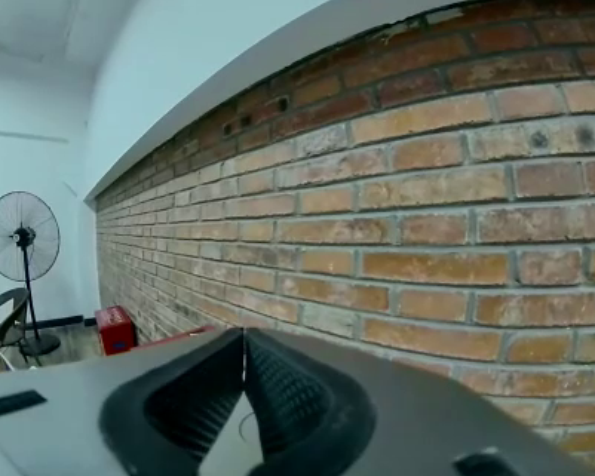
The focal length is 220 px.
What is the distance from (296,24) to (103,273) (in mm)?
2295

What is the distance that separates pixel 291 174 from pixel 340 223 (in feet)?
0.480

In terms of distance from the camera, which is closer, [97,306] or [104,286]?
[104,286]

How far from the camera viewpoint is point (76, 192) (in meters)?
1.573

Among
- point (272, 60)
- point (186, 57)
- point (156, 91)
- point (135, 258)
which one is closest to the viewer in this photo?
point (272, 60)

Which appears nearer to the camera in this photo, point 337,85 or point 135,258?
point 337,85

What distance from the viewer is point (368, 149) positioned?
37.0 centimetres

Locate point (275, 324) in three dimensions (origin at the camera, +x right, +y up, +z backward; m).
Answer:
(-0.046, -0.196, -0.500)

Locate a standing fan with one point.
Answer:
(20,245)

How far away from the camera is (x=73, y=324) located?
1.598 m

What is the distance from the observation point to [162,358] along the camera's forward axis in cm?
7.5

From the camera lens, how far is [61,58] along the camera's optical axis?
112.9 centimetres

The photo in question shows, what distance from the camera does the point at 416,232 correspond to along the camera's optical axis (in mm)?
342

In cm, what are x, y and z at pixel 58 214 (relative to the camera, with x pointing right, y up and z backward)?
(-234.1, 16.6, -144.7)

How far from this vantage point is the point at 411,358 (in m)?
0.350

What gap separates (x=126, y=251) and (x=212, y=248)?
89.6 centimetres

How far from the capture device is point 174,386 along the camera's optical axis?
6.4 cm

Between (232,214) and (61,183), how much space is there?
7.805ft
